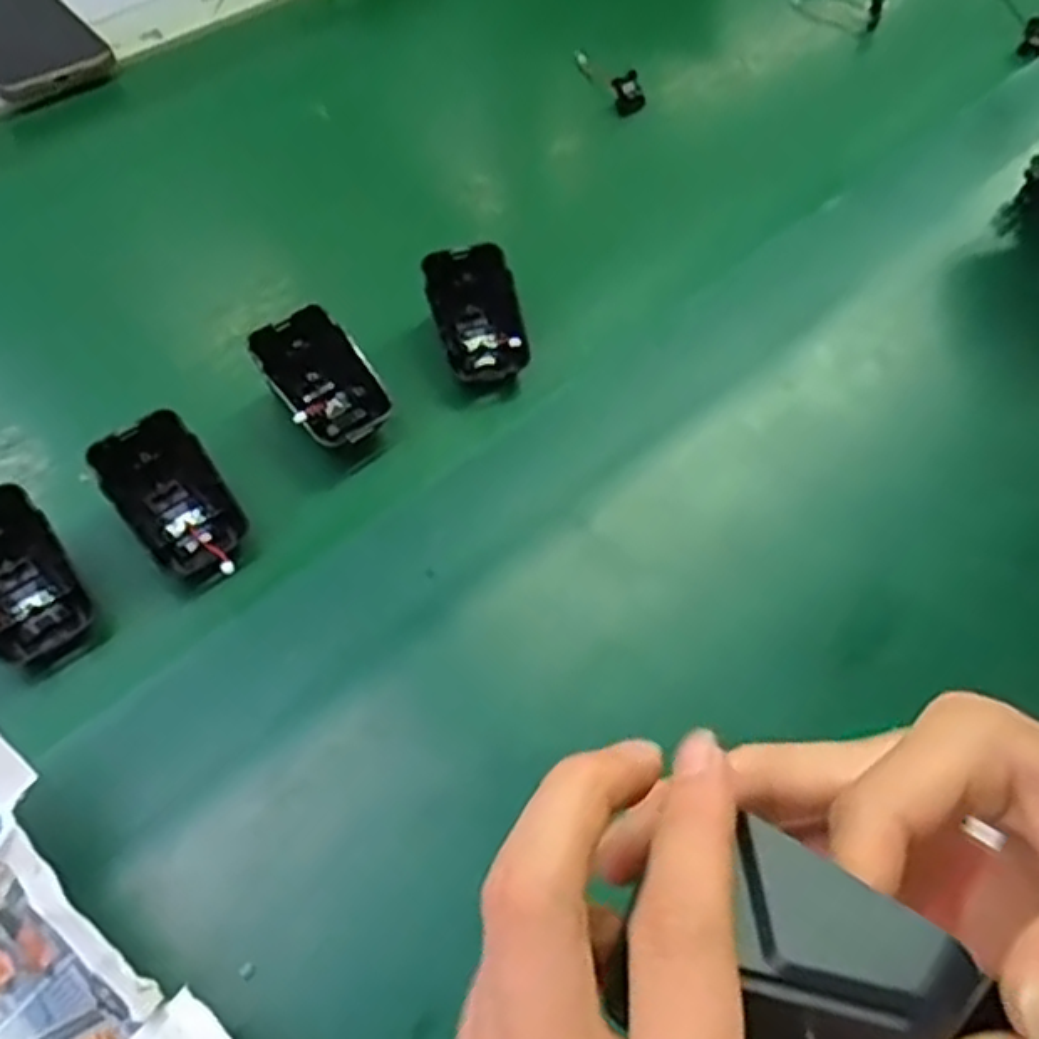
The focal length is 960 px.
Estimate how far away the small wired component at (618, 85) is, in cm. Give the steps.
Edge pixels: (577, 50), (634, 114)
Real size ≈ 5.7 cm
Size in pixels = √((634 - 577)² + (114 - 50)²) = 86 px
Depth = focal length · real size / size in pixels = 960 · 5.7 / 86 = 63.6 cm
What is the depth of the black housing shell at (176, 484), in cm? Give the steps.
Edge pixels: (137, 421), (231, 574)
Real size ≈ 8.0 cm
Size in pixels = √((231 - 137)² + (574 - 421)²) = 180 px
Depth = focal length · real size / size in pixels = 960 · 8.0 / 180 = 42.7 cm
